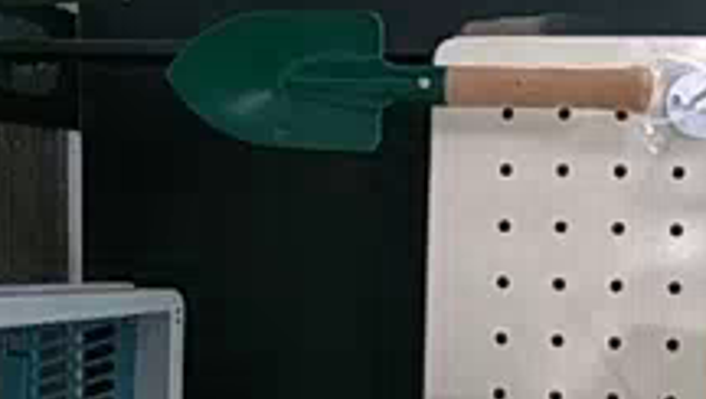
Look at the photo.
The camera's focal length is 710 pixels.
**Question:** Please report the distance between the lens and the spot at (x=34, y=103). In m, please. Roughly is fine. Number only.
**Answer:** 0.51

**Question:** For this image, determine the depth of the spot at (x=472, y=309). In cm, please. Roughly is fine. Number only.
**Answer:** 41

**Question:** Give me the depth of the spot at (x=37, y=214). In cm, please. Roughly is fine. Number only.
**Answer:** 51

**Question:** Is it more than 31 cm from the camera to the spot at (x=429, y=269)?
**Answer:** Yes

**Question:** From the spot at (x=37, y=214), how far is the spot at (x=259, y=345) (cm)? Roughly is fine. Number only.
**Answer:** 17

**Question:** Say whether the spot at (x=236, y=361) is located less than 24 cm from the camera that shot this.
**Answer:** No

